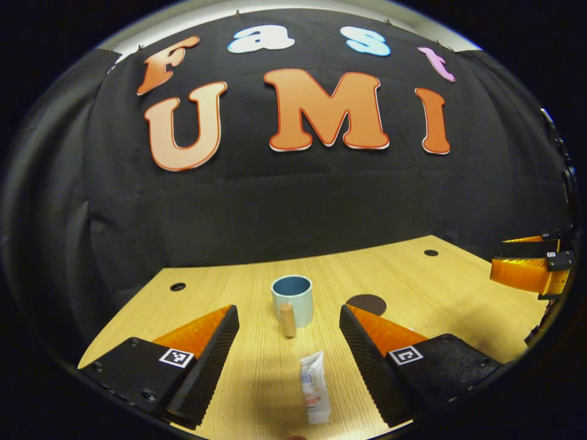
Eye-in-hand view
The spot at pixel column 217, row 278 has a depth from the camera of 62.6 centimeters.
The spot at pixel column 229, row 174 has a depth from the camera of 63.2 centimeters.
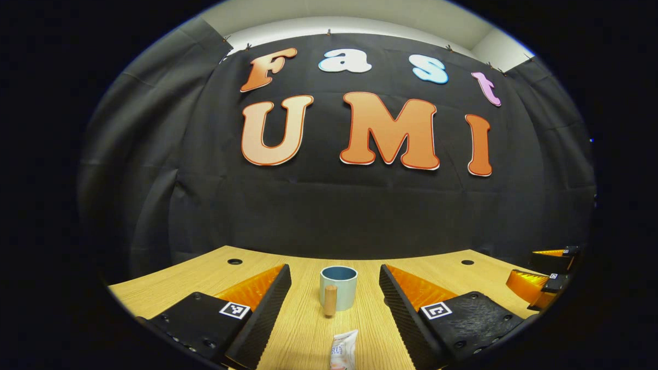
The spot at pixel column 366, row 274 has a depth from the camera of 52.9 centimeters.
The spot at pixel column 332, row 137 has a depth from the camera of 69.7 centimeters.
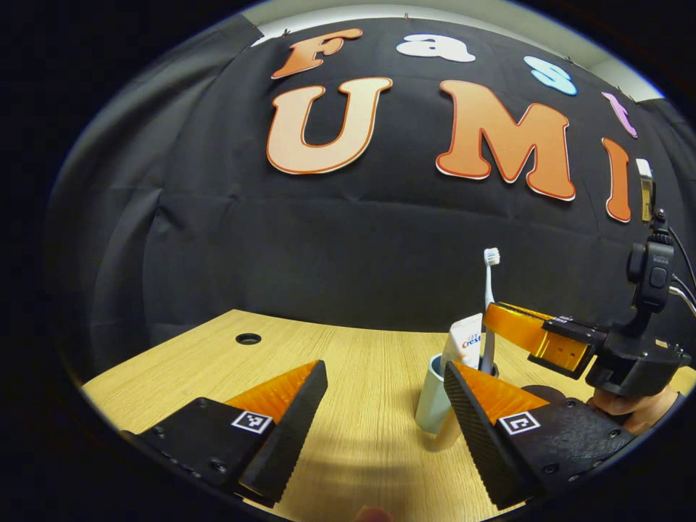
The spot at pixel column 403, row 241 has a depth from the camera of 49.8 centimeters.
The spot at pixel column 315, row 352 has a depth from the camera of 44.5 centimeters.
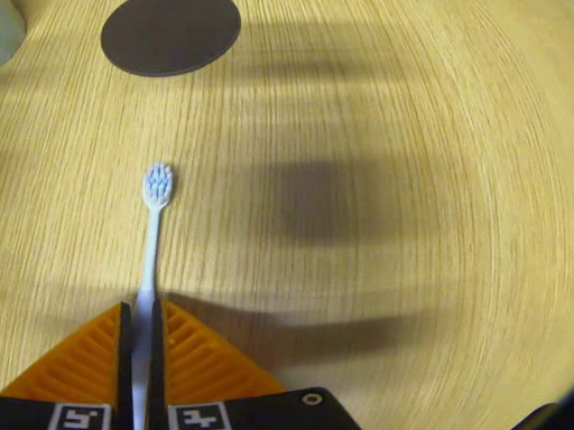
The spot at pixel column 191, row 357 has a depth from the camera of 11.1 centimeters.
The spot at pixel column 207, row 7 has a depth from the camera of 19.8 centimeters.
